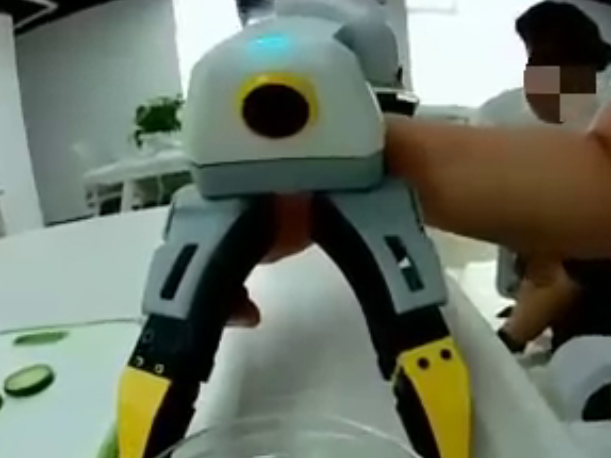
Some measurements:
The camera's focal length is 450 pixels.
What distance is pixel 345,454 from the camera at? Tell me briefly.
I'd say 0.13 meters.
Which is closer to where the photo was taken from, pixel 15,216 or pixel 339,103? Tell me briefly.
Pixel 339,103 is nearer the lens.
depth from camera for pixel 135,88
Tell me briefly.
Around 4.29 meters.
Tell me whether pixel 565,137 is closer to the camera than pixel 456,47. Write 1 for yes and 0 for no.
1
